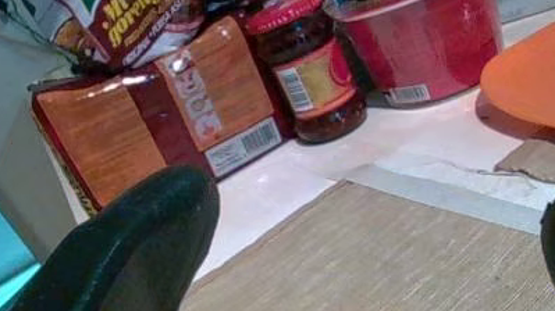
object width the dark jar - 5.4 cm
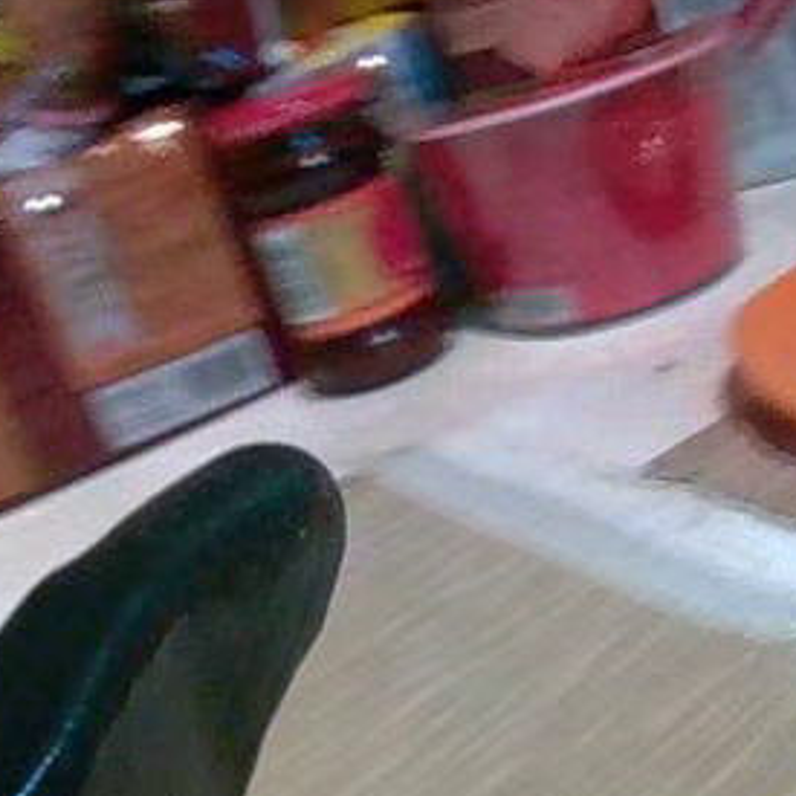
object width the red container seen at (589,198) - 9.9 cm
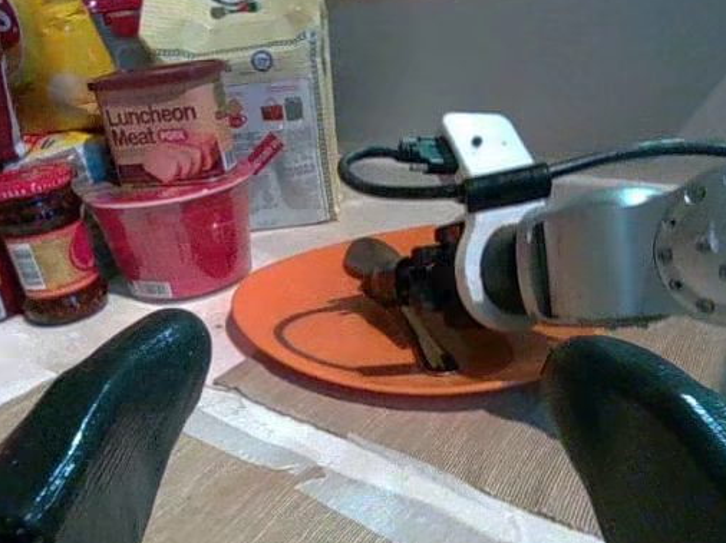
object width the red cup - 10.1 cm
